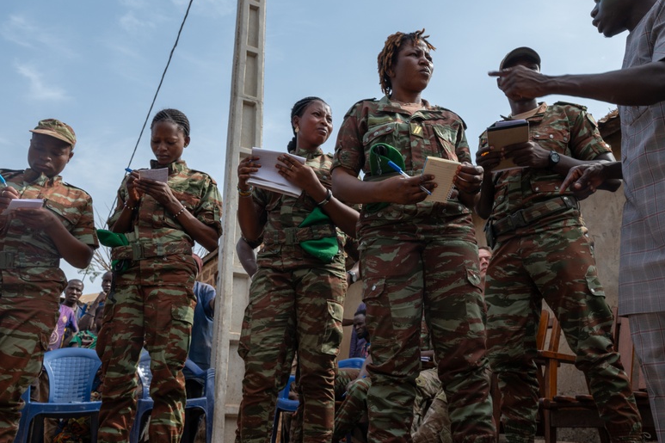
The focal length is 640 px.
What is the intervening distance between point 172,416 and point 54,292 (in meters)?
1.05

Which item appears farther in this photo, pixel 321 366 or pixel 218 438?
pixel 218 438

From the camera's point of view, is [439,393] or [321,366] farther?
[439,393]

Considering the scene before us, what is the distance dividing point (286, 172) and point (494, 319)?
1394 mm

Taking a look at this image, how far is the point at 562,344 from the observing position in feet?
21.9

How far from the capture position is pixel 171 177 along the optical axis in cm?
421

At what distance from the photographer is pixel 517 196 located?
3.52 meters

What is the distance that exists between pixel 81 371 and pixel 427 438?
3729 millimetres

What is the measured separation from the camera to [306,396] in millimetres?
3574

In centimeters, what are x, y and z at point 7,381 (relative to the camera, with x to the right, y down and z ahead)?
(-181, 89, 363)

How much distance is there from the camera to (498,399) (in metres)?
4.60

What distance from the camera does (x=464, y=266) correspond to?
287 centimetres

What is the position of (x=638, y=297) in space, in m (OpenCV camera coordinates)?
(1.09, 0.27, 2.22)

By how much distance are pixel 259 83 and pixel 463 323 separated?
5186 mm

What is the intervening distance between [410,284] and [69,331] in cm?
708

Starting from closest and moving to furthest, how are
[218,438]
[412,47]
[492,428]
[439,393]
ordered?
[492,428], [412,47], [439,393], [218,438]

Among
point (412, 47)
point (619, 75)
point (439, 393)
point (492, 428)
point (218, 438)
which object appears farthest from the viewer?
point (218, 438)

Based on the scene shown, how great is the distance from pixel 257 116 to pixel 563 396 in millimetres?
4515

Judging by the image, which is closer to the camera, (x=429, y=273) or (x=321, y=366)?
(x=429, y=273)

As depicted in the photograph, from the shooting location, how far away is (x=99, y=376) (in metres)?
6.70

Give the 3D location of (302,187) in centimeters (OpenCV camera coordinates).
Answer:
(-17, -19, 358)

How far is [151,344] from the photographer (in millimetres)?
3764

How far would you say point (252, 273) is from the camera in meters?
4.14
